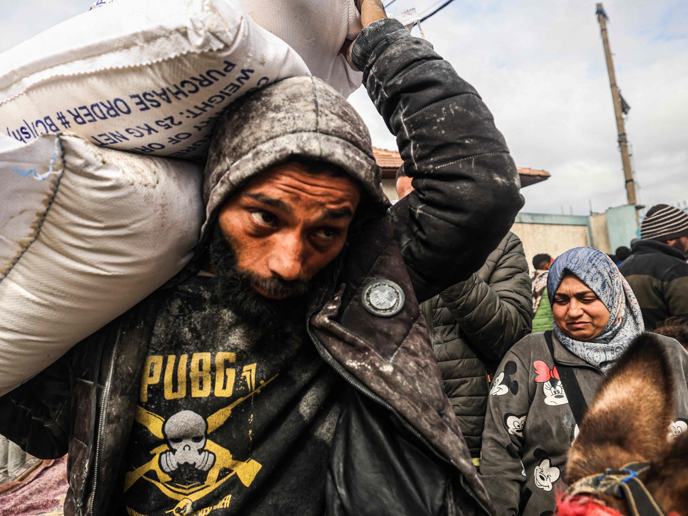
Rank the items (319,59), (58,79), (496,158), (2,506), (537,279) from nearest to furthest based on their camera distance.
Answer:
(58,79), (496,158), (319,59), (2,506), (537,279)

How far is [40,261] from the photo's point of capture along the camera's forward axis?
3.05 feet

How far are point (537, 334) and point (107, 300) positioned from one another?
7.09ft

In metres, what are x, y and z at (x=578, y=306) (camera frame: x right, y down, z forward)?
(1.13, 0.24, 2.55)

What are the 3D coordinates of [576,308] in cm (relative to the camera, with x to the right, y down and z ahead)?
(112, 25, 254)

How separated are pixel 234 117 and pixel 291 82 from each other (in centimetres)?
16

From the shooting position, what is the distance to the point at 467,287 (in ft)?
8.16

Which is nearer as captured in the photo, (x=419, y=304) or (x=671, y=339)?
(x=419, y=304)

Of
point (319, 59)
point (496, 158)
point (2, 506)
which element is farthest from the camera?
point (2, 506)

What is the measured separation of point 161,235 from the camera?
1.05 m

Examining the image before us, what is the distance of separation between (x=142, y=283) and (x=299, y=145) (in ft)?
1.57

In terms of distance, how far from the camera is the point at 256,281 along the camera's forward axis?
1.11 m

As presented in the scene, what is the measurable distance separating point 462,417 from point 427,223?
1696 millimetres

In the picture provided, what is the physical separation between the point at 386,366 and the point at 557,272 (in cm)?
199

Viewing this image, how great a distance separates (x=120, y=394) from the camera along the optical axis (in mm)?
1073

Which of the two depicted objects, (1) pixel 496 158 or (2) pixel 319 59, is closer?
(1) pixel 496 158

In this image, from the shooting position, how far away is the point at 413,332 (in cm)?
114

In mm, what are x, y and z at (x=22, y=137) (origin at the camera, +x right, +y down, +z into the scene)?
(-767, -289, 1075)

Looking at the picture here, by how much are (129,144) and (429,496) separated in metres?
0.98

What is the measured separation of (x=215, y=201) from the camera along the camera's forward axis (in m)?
1.08

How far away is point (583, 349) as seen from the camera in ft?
7.96

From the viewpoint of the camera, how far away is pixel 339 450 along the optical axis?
3.64 feet

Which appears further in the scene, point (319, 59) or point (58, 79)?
point (319, 59)
